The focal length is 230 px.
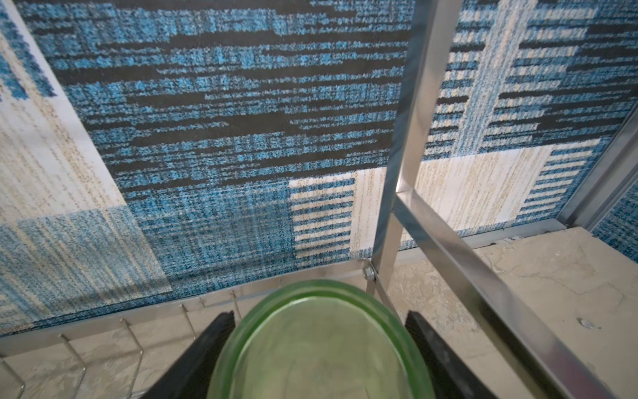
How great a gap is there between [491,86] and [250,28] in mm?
221

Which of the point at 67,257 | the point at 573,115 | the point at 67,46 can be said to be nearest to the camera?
the point at 67,46

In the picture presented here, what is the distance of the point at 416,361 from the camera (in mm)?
69

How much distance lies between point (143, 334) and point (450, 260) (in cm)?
26.7

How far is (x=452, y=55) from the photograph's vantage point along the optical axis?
0.198 m

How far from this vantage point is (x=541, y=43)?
0.209 meters

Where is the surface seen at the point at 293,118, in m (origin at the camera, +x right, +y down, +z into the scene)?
(-0.021, -0.064, 0.196)

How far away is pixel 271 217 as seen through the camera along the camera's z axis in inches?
9.66

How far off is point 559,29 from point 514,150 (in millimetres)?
111

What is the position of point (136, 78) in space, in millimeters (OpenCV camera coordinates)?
(-124, -77, 157)

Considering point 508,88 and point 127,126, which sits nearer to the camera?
point 127,126

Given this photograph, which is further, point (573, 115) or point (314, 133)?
point (573, 115)

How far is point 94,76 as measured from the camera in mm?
151

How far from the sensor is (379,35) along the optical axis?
177mm

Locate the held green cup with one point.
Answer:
[320, 350]

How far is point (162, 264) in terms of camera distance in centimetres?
24.1

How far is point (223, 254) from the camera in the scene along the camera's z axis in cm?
25.5

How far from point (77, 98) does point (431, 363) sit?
240mm
